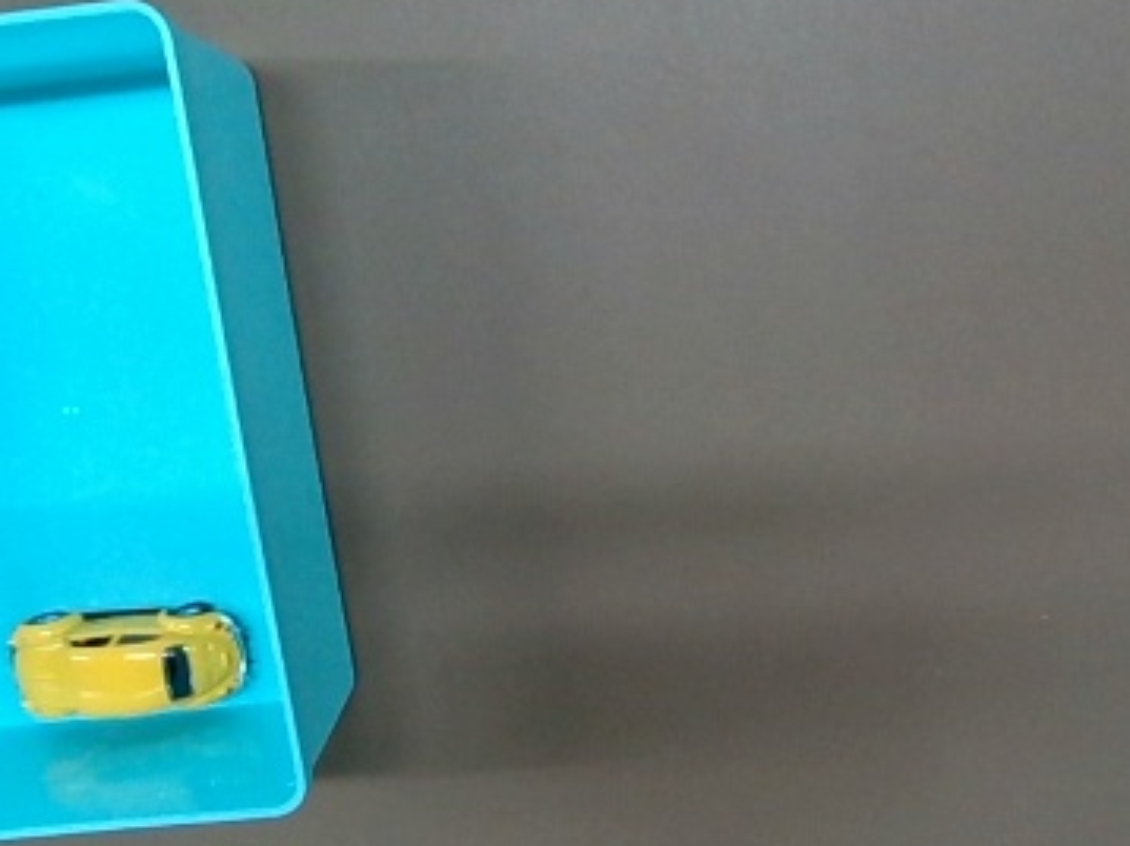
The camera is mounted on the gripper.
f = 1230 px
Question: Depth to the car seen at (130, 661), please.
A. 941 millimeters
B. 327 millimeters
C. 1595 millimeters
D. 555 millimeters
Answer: D.

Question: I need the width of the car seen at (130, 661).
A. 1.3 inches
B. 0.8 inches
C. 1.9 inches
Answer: C.

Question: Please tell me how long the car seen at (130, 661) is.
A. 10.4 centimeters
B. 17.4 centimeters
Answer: A.

